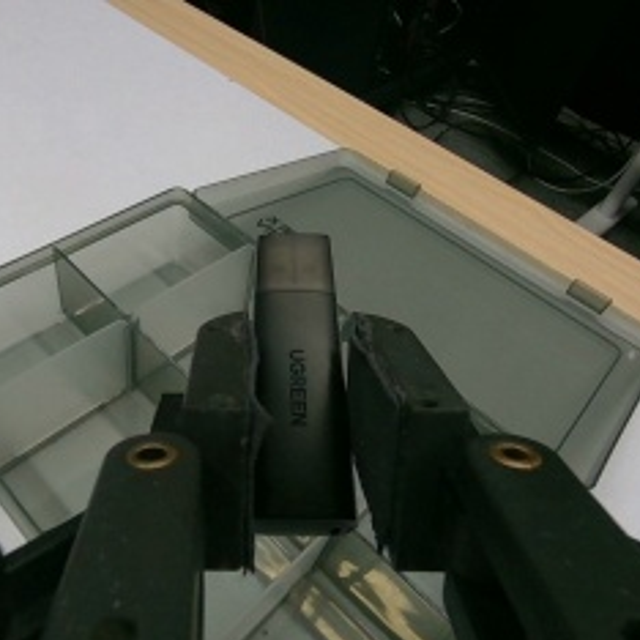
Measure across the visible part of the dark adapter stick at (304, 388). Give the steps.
Actual span ~ 4.9 cm
Endpoints: (304, 236), (304, 534)
Apparent span = 534 - 236 = 298 px
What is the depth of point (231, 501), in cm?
7.4
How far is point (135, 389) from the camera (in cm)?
23.5
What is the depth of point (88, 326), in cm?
23.8
